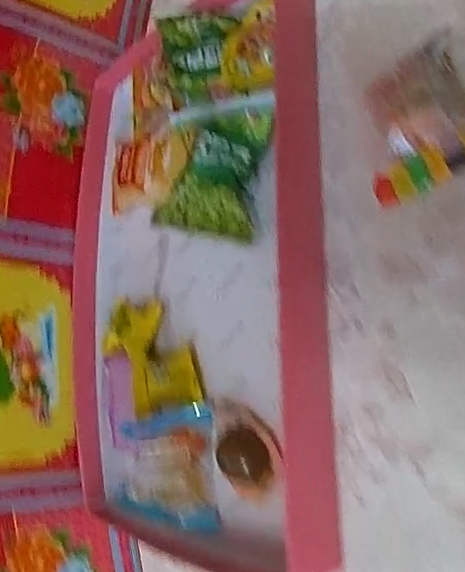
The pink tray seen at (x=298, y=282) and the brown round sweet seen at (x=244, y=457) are 8.2 centimeters apart.
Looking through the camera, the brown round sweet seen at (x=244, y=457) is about 21.4 centimeters away.
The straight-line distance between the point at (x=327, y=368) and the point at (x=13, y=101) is 25.5 centimeters.
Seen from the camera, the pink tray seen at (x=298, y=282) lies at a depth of 19.1 centimeters.
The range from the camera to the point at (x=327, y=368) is 19.7 centimeters.
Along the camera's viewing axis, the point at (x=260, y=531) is 21.9 centimeters out.
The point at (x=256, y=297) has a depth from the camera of 23.2 centimeters.
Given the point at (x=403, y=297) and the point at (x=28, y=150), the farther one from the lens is the point at (x=28, y=150).
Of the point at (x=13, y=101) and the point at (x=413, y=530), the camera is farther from the point at (x=13, y=101).
